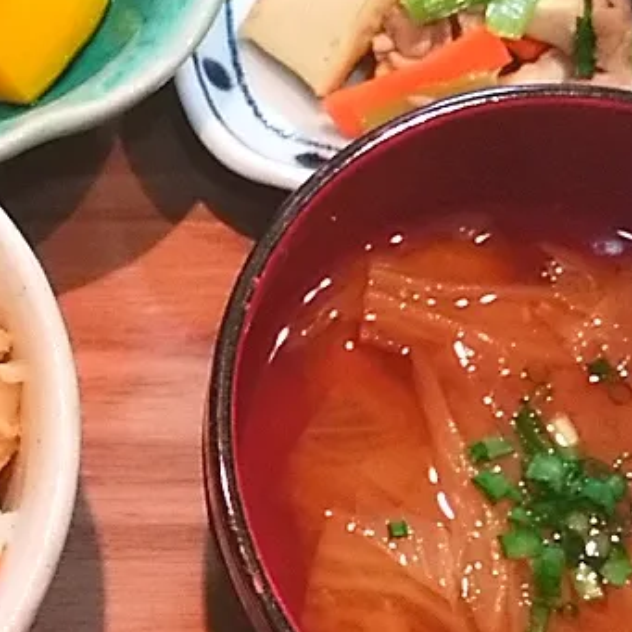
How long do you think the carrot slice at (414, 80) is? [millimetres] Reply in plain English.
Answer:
Maybe 37 millimeters.
